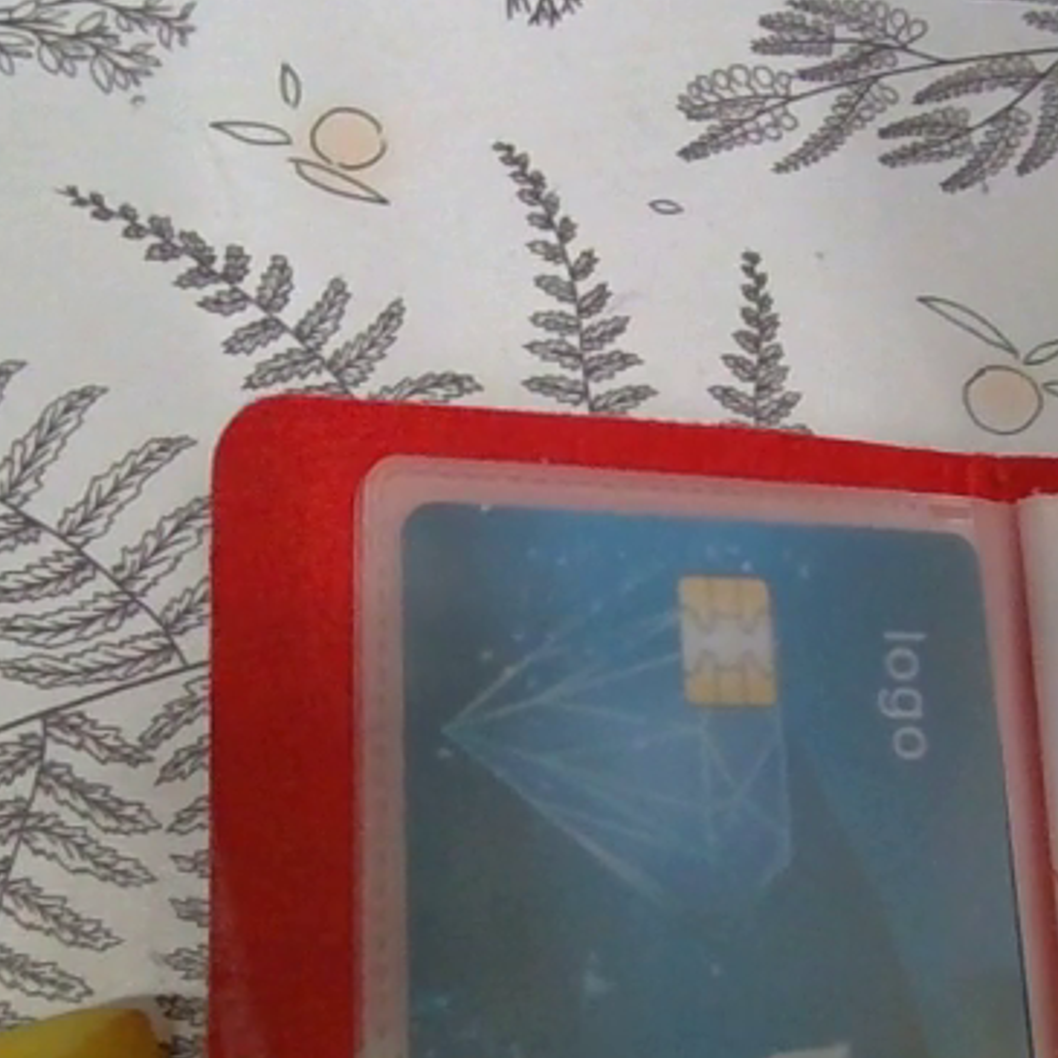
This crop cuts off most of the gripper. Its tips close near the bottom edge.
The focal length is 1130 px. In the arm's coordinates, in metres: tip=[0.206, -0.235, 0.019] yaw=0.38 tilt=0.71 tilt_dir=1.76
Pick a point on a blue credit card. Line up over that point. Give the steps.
Blue credit card: at (711, 900)
Going straight down, the gripper lands at: (611, 1052)
Gap right in the image: about 0.007 m
Gap up in the image: about 0.012 m
Image right, in the arm's axes = (cos(yaw), sin(yaw)) = (cos(0.38), sin(0.38)) = (0.929, 0.371)
Image up, in the arm's axes = (-sin(yaw), cos(yaw)) = (-0.371, 0.929)
Move = gap right * image right + gap up * image up = 0.007 * (0.929, 0.371) + 0.012 * (-0.371, 0.929) = (0.002, 0.014) m
Goal = tip + move = (0.206, -0.235) + (0.002, 0.014) = (0.208, -0.221) m
Length of the move = sqrt(0.002^2 + 0.014^2) = 0.014 m
Lined up before the move (within 0.02 m)? 0.014 < 0.02, so yes
